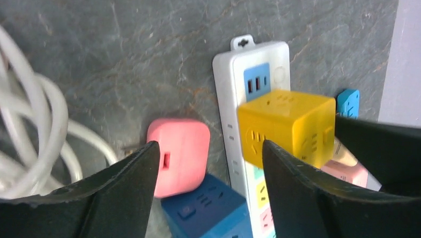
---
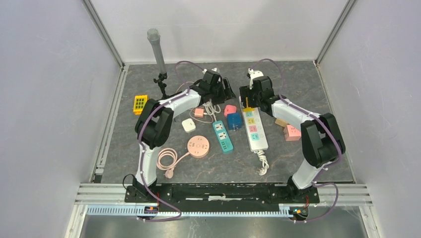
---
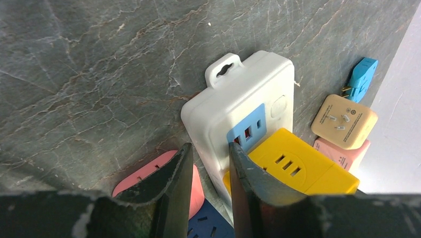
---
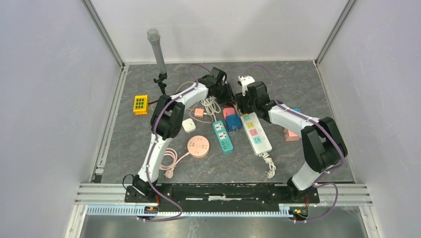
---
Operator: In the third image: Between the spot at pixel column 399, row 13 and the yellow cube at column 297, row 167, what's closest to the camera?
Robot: the yellow cube at column 297, row 167
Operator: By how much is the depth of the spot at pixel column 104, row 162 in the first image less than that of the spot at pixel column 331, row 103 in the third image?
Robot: 11.7 centimetres
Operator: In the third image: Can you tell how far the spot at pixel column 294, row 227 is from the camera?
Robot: around 3.8 centimetres
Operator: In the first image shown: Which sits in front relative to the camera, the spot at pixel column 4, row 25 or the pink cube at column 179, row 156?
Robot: the spot at pixel column 4, row 25
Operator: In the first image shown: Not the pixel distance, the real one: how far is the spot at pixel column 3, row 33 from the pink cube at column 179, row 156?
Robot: around 13.5 centimetres
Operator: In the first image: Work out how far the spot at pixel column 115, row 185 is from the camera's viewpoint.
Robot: around 8.3 centimetres
